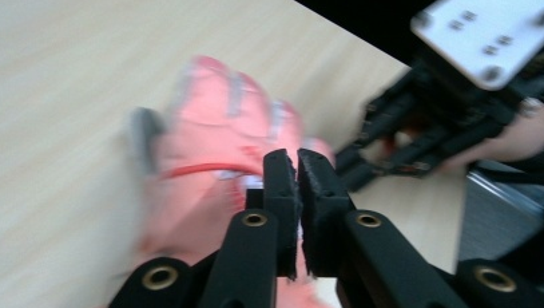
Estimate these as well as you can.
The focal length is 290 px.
So which is further, the spot at pixel (397,71) or the spot at pixel (298,75)? Reply in plain English. -> I'd go with the spot at pixel (397,71).
Next: depth of the spot at pixel (489,226) minus depth of the spot at pixel (131,255). Reply in plain English. -> Approximately 105.8 cm.
I need to know which is nearer the camera, the spot at pixel (251,197) or the spot at pixel (499,40). Reply in plain English. -> The spot at pixel (251,197) is closer to the camera.
